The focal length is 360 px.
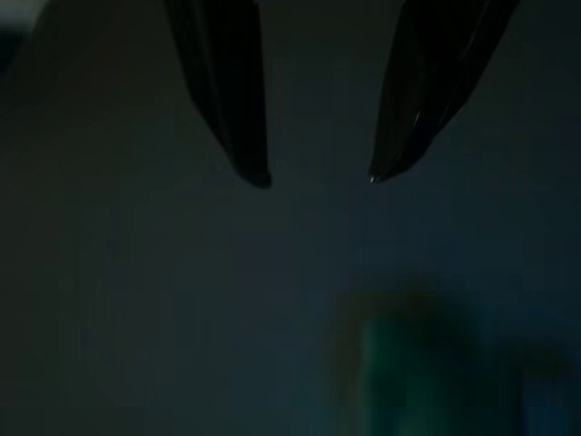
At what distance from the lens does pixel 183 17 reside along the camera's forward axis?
0.063 metres

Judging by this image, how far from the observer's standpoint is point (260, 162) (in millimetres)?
94

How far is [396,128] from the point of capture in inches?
3.48

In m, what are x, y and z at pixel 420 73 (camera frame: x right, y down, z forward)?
(0.026, -0.031, 0.072)

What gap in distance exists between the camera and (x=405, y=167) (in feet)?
0.303

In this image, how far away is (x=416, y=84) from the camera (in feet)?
0.244

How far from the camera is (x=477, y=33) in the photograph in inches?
2.53

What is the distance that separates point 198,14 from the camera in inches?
2.43

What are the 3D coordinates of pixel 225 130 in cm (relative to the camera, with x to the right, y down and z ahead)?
(-1.5, -2.1, 8.1)

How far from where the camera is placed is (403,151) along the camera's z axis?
8.7cm

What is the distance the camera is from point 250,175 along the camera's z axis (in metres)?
0.096
